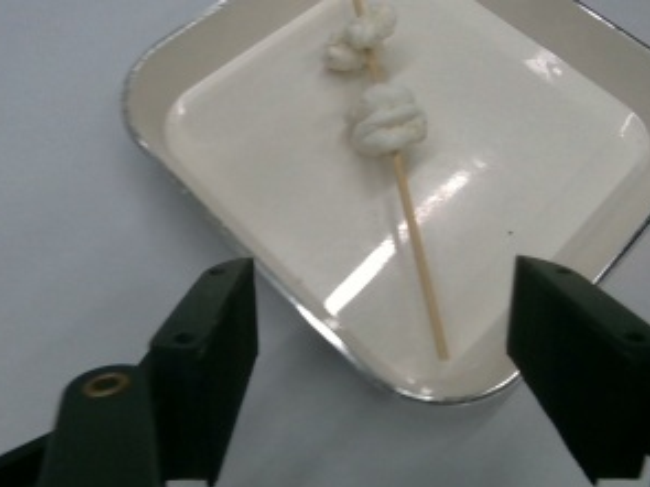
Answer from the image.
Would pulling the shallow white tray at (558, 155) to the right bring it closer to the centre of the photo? no
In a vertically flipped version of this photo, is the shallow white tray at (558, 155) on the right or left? right
